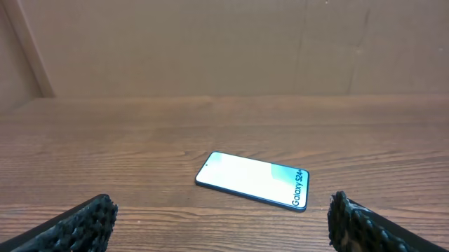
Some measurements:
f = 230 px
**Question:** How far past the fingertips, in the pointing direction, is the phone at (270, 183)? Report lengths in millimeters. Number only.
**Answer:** 184

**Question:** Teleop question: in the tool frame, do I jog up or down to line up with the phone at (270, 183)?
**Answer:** down

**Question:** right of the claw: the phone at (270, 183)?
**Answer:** yes

